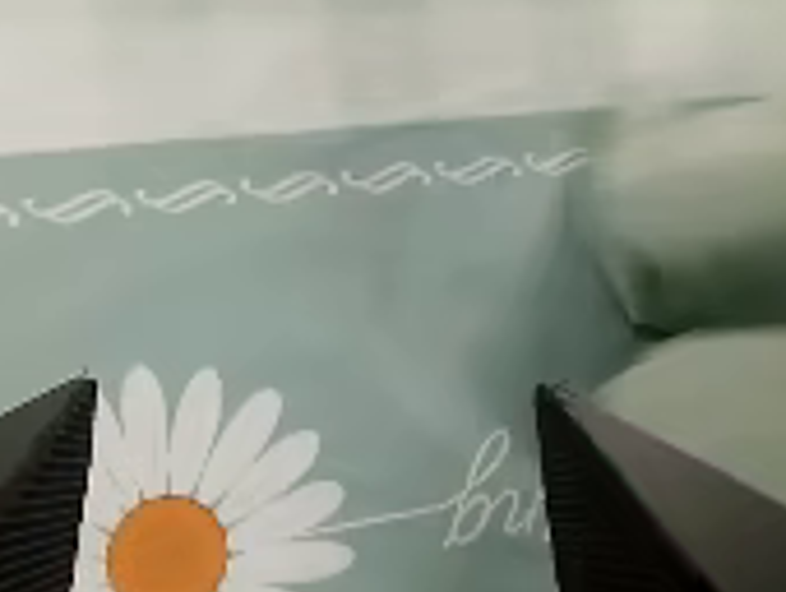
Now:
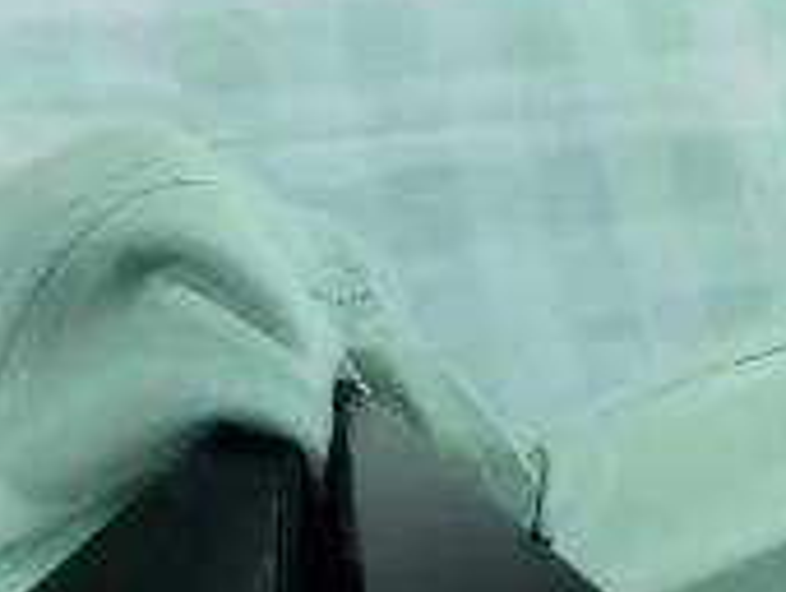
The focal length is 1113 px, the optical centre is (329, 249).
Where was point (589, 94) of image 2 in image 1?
out of view
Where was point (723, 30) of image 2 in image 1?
out of view
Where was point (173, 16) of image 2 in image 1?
out of view
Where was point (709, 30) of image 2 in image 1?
out of view
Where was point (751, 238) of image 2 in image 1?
out of view
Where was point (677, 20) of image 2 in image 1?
out of view
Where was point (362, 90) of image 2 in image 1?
out of view
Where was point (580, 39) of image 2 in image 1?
out of view
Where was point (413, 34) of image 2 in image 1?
out of view
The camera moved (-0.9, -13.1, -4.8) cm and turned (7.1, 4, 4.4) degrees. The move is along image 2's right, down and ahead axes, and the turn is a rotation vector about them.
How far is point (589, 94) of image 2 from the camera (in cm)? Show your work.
In image 1: out of view, so can't triangulate
Estimated depth ≈ 53.1 cm
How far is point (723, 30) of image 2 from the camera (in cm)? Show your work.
In image 1: out of view, so can't triangulate
Estimated depth ≈ 56.1 cm
